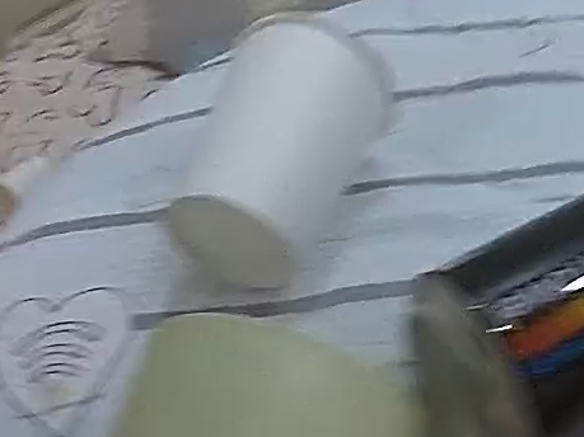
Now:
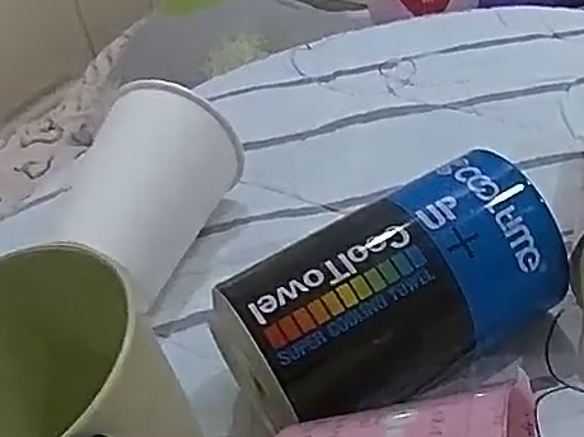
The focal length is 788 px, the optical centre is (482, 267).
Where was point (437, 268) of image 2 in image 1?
out of view
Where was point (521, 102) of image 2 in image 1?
out of view
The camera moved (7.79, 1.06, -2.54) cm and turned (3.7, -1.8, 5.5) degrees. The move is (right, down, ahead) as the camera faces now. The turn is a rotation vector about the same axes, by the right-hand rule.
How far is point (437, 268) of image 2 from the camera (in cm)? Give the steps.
Match in image 1: out of view, so can't triangulate
Depth ≈ 24.0 cm
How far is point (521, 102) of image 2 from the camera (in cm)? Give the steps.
Match in image 1: out of view, so can't triangulate
Depth ≈ 40.6 cm
